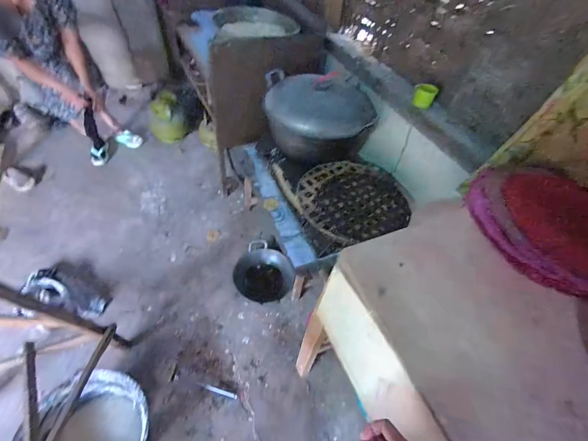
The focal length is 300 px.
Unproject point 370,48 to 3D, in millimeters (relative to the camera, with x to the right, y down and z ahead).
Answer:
(400, -895, 1551)

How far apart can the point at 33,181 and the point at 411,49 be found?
8.211 feet

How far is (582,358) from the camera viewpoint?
54.2cm

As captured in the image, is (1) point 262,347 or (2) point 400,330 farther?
(1) point 262,347

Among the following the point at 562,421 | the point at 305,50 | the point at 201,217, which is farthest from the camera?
the point at 201,217

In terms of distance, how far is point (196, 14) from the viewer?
185.8cm

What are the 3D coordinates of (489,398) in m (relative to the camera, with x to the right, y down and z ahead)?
(0.335, 0.303, 0.510)

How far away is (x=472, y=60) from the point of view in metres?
1.109

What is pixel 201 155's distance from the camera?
7.546 ft

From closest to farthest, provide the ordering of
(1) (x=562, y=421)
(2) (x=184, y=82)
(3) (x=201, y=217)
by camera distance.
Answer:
(1) (x=562, y=421), (3) (x=201, y=217), (2) (x=184, y=82)

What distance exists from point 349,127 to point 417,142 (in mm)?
328

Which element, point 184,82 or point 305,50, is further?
point 184,82

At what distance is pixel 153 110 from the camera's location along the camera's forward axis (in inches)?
87.91

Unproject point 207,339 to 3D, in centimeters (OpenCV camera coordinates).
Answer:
(-40.8, 56.5, 141.2)

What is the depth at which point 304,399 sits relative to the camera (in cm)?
128.2

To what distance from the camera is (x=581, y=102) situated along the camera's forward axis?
783 mm

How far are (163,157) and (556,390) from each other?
2.487 metres

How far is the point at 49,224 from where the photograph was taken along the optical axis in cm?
173.4

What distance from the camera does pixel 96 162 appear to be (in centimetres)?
212.9

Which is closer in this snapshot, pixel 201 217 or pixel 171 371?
pixel 171 371

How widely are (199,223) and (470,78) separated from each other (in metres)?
1.519

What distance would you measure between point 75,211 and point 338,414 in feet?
5.971

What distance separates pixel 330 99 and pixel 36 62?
1537 mm
